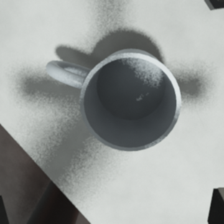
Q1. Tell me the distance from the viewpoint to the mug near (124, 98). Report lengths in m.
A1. 0.27

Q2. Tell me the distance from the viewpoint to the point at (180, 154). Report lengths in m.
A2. 0.28

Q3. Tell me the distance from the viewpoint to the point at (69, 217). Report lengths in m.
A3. 0.53

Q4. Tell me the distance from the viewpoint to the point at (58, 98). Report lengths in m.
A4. 0.28

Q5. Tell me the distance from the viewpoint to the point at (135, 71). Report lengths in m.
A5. 0.26

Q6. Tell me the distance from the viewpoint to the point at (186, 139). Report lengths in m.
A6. 0.28

